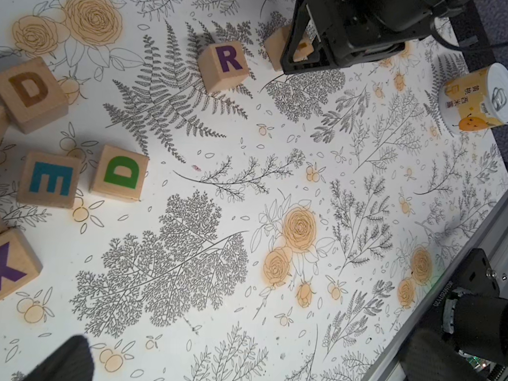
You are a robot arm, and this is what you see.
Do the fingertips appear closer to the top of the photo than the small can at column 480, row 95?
no
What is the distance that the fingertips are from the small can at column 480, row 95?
approximately 444 mm
